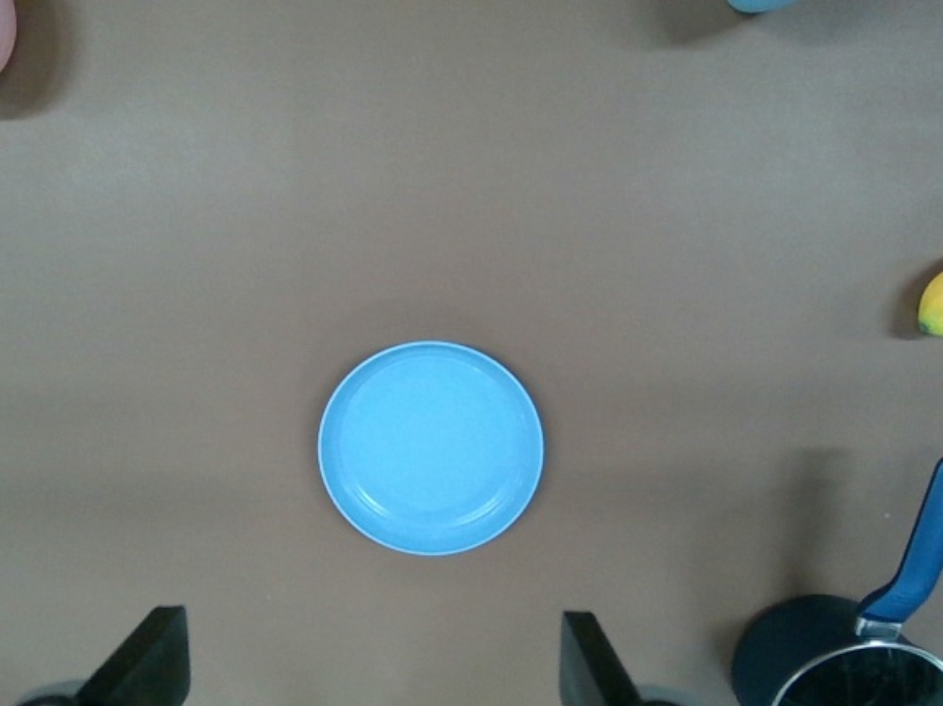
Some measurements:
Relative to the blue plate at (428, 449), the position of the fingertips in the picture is lower.
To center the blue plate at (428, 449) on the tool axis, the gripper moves 2.1cm right and 3.8cm down.
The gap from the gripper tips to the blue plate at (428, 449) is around 41.9cm.
